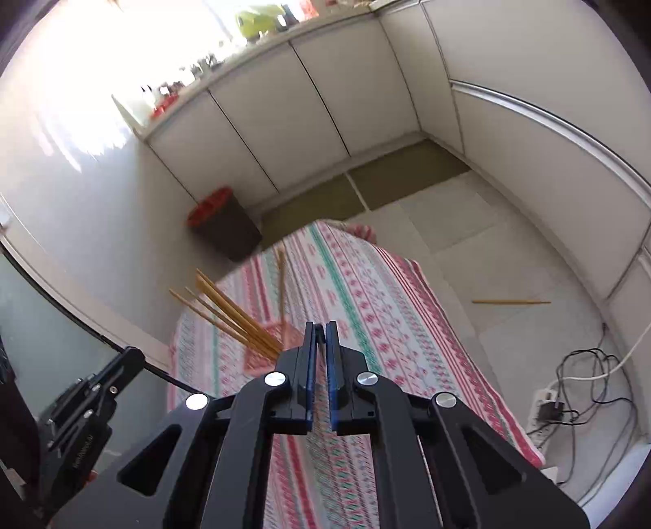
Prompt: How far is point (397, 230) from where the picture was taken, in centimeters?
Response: Roughly 86.3 cm

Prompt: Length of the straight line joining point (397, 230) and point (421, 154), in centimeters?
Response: Roughly 53.1 cm

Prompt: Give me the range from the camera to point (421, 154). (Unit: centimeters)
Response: Roughly 107.9 cm

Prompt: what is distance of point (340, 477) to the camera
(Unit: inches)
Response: Roughly 10.2 in

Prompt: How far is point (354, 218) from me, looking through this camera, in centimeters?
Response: Roughly 100.4 cm

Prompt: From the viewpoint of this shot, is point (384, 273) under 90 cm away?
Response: Yep

